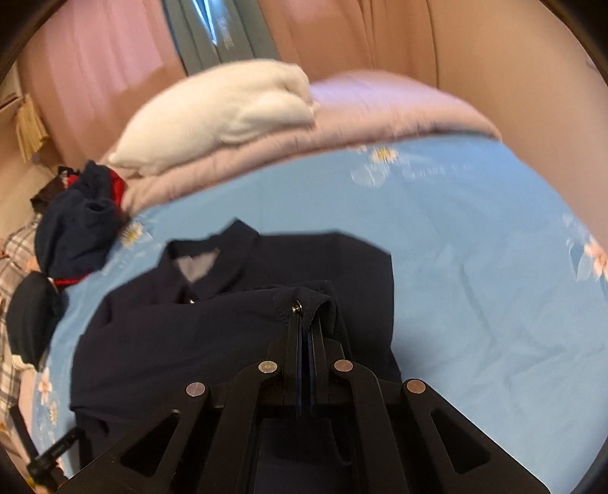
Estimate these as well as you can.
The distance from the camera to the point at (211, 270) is 289 millimeters.
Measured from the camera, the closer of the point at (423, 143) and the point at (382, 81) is the point at (423, 143).
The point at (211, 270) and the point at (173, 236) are 181 millimeters apart.
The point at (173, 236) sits 400 millimeters from the camera.
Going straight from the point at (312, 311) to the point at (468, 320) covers 187 millimeters.
